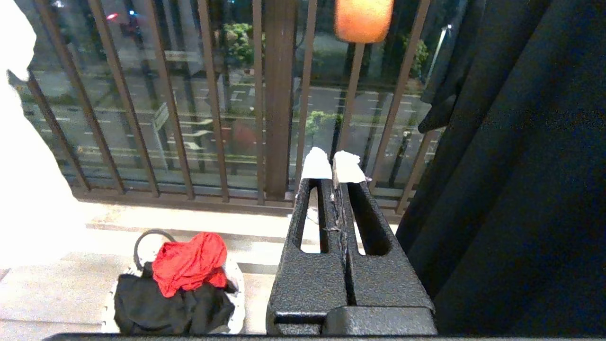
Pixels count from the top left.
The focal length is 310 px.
nearest to cam (the point at 180,86|the point at 226,200):
the point at 180,86
camera depth of the point at 80,289:
118.3 centimetres
distance camera to the point at 256,178:
111.0 centimetres
the point at 48,95 distance to camera:
93.8 centimetres
depth at the point at 172,16:
77.0 centimetres
estimated depth of the point at 414,182:
108.5 centimetres
